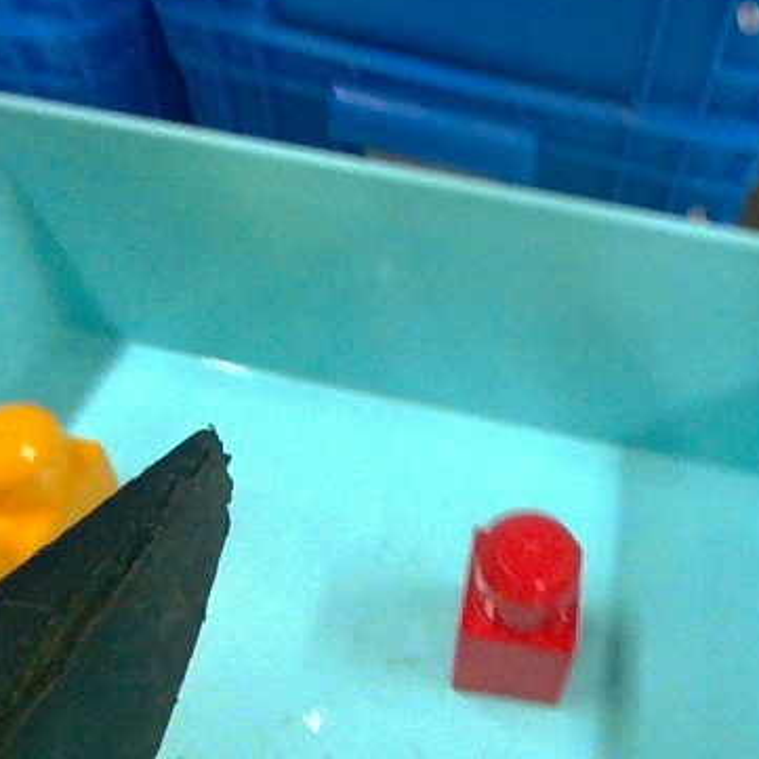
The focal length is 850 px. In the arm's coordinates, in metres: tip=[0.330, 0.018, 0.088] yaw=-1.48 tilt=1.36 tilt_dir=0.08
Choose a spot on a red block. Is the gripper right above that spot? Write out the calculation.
Red block: pixel (520, 608)
Going straight down, the gripper lands: below the picture
Error right in the picture ≈ 0.002 m
Error up in the picture ≈ 0.037 m
Picture right, in the arm's axes = (cos(yaw), sin(yaw)) = (cos(-1.48), sin(-1.48)) = (0.091, -0.996)
Picture up, in the arm's axes = (-sin(yaw), cos(yaw)) = (0.996, 0.091)
Move = error right × picture right + error up × picture up = 0.002 × (0.091, -0.996) + 0.037 × (0.996, 0.091) = (0.037, 0.001) m
Goal = tip + move = (0.330, 0.018) + (0.037, 0.001) = (0.367, 0.019) m
Length of the move = √(0.037² + 0.001²) = 0.037 m
Lined up (within 0.02 m)? 0.037 ≥ 0.02, so no
